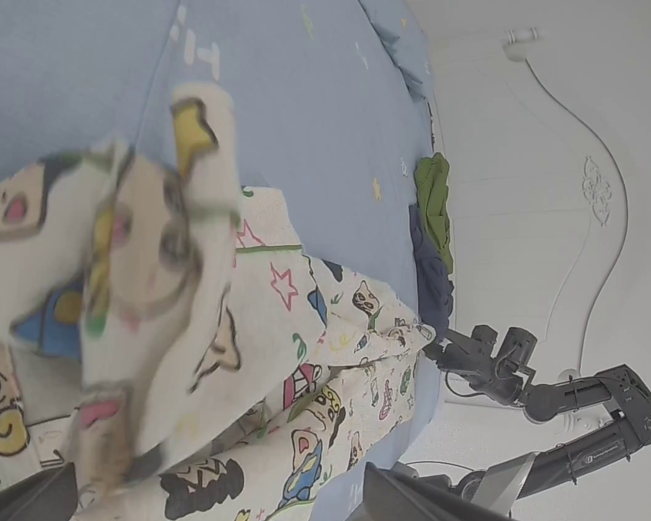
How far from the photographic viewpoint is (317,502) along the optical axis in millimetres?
243

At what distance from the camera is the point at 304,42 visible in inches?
12.35

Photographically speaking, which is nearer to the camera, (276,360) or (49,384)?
(49,384)

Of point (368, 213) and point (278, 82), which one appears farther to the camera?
point (368, 213)

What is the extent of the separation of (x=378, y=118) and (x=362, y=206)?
8.83 inches

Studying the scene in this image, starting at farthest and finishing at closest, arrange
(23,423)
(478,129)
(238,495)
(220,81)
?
(478,129) → (220,81) → (238,495) → (23,423)

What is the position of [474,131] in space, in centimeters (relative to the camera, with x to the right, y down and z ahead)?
(56.3, -47.7, 118.5)

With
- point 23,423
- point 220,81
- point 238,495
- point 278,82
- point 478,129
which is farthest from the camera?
point 478,129

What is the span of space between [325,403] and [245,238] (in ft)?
0.408

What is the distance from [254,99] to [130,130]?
0.113 m

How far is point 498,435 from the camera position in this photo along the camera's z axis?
912mm

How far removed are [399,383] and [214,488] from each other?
0.410 metres

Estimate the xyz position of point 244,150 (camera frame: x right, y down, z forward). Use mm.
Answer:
(-47, -70, 197)

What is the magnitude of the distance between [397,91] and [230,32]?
649 mm

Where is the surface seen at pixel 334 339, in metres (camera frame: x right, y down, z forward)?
(0.007, 0.054, 0.224)

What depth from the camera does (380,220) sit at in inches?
18.15

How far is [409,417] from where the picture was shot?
1.675ft

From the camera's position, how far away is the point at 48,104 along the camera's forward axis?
86 mm

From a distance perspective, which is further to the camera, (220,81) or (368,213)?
(368,213)

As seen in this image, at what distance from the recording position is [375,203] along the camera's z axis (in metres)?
0.449

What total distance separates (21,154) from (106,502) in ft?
0.406

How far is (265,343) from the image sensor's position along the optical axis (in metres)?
0.149

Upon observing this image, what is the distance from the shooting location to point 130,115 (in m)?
0.121
